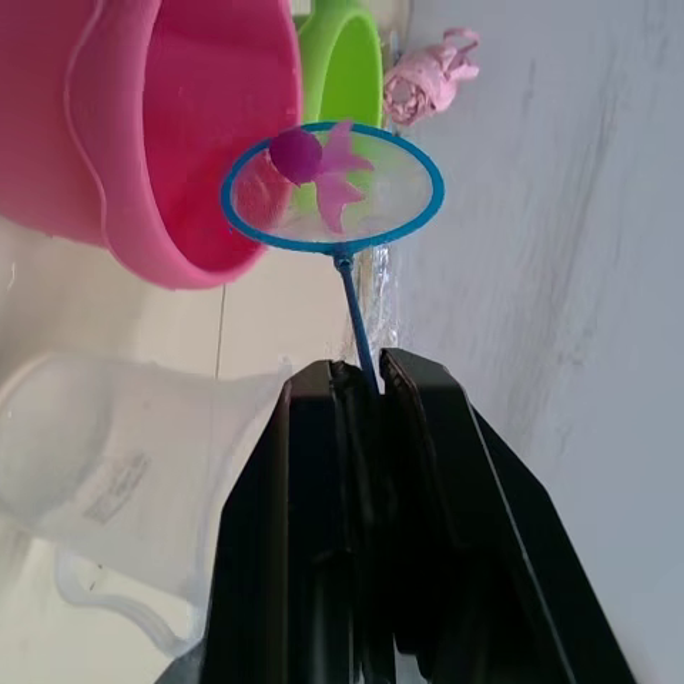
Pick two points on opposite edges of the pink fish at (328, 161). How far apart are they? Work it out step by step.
Actual span ≈ 3.2 cm
Edge pixels: (300, 129), (361, 198)
Apparent span = sqrt((361 - 300)^2 + (198 - 129)^2) = 92 px
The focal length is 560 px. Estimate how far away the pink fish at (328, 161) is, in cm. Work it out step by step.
Depth = focal length * actual span / apparent span = 560 * 3.2 / 92 = 19.5 cm
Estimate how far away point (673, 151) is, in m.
0.600
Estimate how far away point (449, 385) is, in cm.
7.4
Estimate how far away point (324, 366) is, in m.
0.084
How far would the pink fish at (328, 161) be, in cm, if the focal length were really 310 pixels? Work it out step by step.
Depth = focal length * actual span / apparent span = 310 * 3.2 / 92 = 10.8 cm
